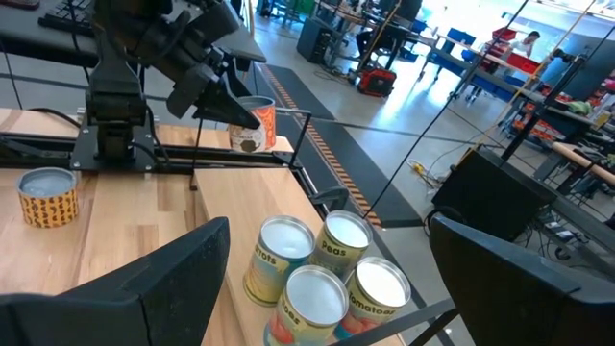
How far off are the gripper fingertips from the yellow can at <377, 284>, in inches? No need to be exact.
11 in.
If you want to line up with the yellow-green can at <344, 235>, is it a left or a right move?
Right.
wrist view, fingers at the yellow-green can at <344, 235>, up or down?
Down.
Project the fingertip-to-yellow-green can at <344, 235> vector onto the approach axis: how long is it, in inches? No need to be exact.
10 in.
